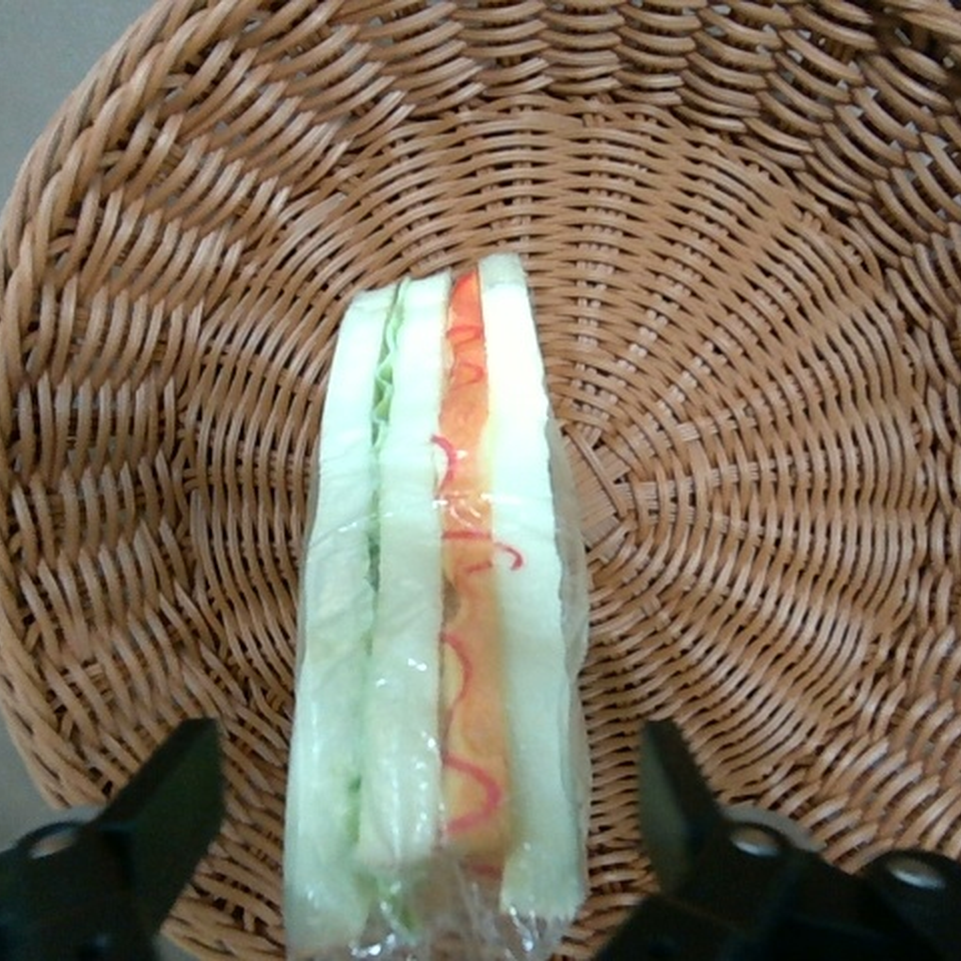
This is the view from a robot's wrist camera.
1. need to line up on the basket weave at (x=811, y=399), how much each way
right: 10 centimeters / up: 7 centimeters
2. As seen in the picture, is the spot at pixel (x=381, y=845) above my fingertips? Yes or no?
no
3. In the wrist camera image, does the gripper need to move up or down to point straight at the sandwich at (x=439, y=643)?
up
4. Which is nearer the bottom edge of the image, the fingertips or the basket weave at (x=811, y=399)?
the fingertips
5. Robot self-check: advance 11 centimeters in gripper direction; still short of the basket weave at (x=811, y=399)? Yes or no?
no
